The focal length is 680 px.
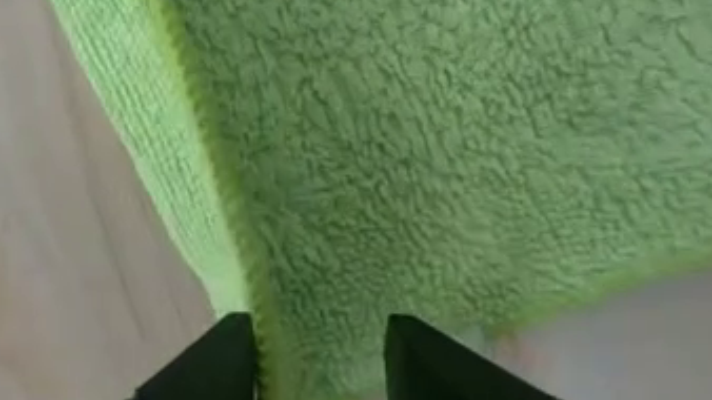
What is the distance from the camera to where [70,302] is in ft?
0.415

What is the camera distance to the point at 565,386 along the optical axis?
5.30 inches

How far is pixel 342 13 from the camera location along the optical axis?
0.116 meters

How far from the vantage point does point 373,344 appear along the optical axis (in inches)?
4.96

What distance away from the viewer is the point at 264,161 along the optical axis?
0.118 metres

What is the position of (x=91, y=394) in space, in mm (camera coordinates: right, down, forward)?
(-53, 39, 129)

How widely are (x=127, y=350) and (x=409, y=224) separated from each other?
6.0cm

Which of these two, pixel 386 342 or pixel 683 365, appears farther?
pixel 683 365

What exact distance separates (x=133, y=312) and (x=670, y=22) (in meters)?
0.107

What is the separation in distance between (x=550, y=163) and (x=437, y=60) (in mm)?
27

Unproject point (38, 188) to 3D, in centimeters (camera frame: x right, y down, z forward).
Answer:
(-6.1, -0.2, 12.4)

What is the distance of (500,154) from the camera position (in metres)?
0.124

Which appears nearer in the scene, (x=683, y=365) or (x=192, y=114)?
(x=192, y=114)

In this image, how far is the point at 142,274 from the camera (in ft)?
0.417

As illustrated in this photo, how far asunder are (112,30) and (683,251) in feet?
0.354

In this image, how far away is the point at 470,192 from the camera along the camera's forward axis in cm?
12.4
